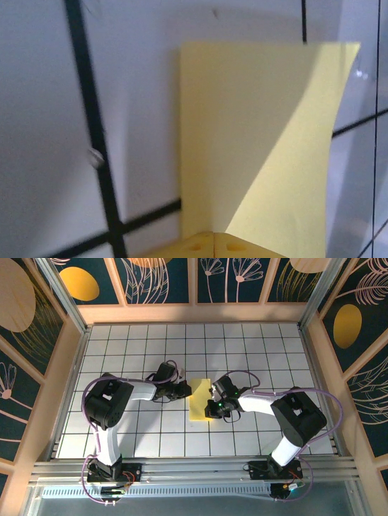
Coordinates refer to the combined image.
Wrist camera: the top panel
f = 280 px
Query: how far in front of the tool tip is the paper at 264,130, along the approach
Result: around 3 centimeters
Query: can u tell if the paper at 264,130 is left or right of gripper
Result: right
